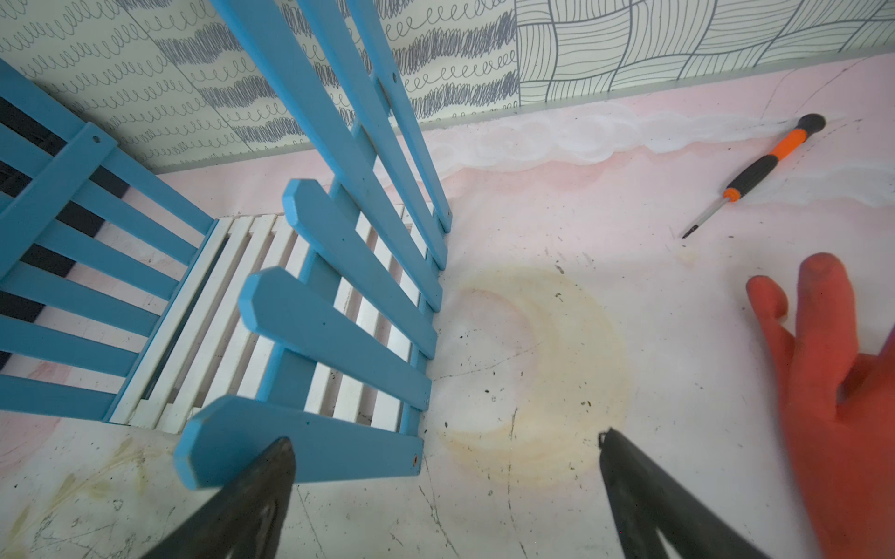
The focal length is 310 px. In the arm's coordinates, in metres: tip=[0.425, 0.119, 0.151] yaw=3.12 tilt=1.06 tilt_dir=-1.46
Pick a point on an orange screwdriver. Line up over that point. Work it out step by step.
Orange screwdriver: at (812, 123)
Going straight down, the gripper lands at: (492, 476)
Error right in the picture ≈ 0.268 m
Error up in the picture ≈ 0.216 m
Picture right, in the arm's axes = (cos(yaw), sin(yaw)) = (cos(3.12), sin(3.12)) = (-1.000, 0.022)
Picture up, in the arm's axes = (-sin(yaw), cos(yaw)) = (-0.022, -1.000)
Move = error right × picture right + error up × picture up = 0.268 × (-1.000, 0.022) + 0.216 × (-0.022, -1.000) = (-0.273, -0.210) m
Goal = tip + move = (0.425, 0.119) + (-0.273, -0.210) = (0.152, -0.091) m
Length of the move = √((-0.273)² + (-0.210)²) = 0.344 m
Lined up before the move (within 0.02 m)? 0.344 ≥ 0.02, so no
